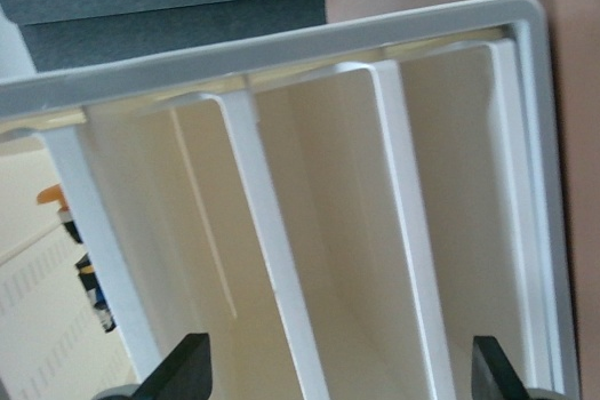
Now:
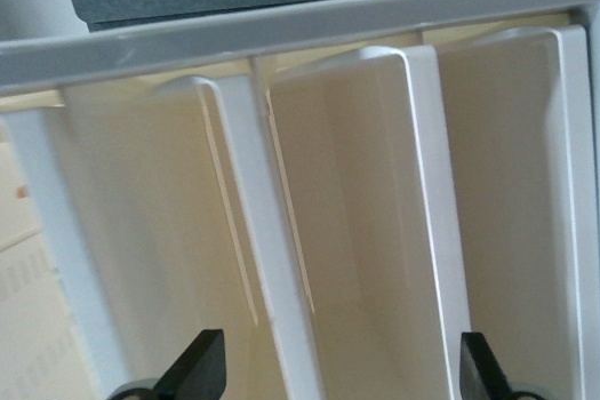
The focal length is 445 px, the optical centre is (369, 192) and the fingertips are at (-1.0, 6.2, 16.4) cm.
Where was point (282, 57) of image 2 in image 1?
[269, 72]
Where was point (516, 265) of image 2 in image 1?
[470, 238]
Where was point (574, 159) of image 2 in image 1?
[511, 146]
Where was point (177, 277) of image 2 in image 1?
[175, 269]
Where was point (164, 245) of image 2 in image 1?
[163, 240]
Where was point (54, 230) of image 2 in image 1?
[90, 228]
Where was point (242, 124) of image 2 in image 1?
[245, 131]
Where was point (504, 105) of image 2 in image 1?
[454, 103]
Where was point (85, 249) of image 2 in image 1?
[115, 242]
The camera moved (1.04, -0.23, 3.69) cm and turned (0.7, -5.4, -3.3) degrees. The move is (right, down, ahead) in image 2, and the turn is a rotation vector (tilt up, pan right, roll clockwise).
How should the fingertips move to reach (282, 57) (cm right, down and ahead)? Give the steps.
Same point in image 1: (269, 72)
Lens distortion: small
Corrected for the turn = (269, 72) rotated by (-0.7, 5.4, 3.3) degrees = (319, 75)
Disparity in x = 319 - 282 = 37 px
Pixels from centre = 319 - 369 = -50 px
Depth = (focal length * move right - pixels from centre * move ahead) / disparity = (445 * 1.04 - (-50) * 3.69) / 37 = (462.8 - (-184.5)) / 37 = 647.3 / 37 = 17.5 cm
Right of the camera = (x - centre x) * depth / focal length = (282 - 369) * 17.5 / 445 = -3.4 cm
Down from the camera = (y - centre y) * depth / focal length = (57 - 192) * 17.5 / 445 = -5.3 cm
From the fingertips = (right, down, depth) - fingertips = (-3.4, -5.3, 17.5) - (-1.0, 6.2, 16.4) = (-2.4, -11.5, 1.1) cm
Would the fingertips close on that exact spot? no
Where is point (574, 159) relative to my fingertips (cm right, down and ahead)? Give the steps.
Same point in image 1: (511, 146)
Lens distortion: small
Corrected for the turn = (511, 146) rotated by (-0.7, 5.4, 3.3) degrees = (561, 160)
Disparity in x = 561 - 574 = -13 px
Pixels from centre = 561 - 369 = 192 px
Depth = (focal length * move right - pixels from centre * move ahead) / disparity = (445 * 1.04 - 192 * 3.69) / (-13) = (462.8 - 708.48) / (-13) = -245.68 / (-13) = 18.9 cm
Right of the camera = (x - centre x) * depth / focal length = (574 - 369) * 18.9 / 445 = 8.7 cm
Down from the camera = (y - centre y) * depth / focal length = (159 - 192) * 18.9 / 445 = -1.4 cm
From the fingertips = (right, down, depth) - fingertips = (8.7, -1.4, 18.9) - (-1.0, 6.2, 16.4) = (9.7, -7.6, 2.5) cm
Would the fingertips close on that exact spot? no
